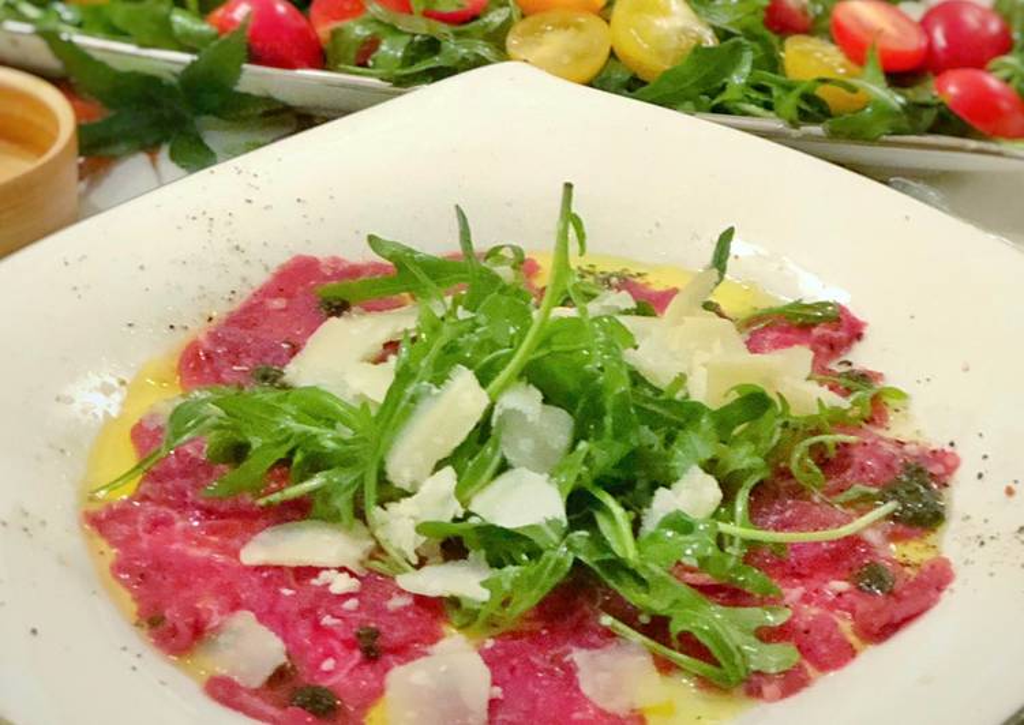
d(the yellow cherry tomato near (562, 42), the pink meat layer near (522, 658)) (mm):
236
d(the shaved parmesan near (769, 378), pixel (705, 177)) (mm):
92
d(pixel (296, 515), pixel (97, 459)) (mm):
42
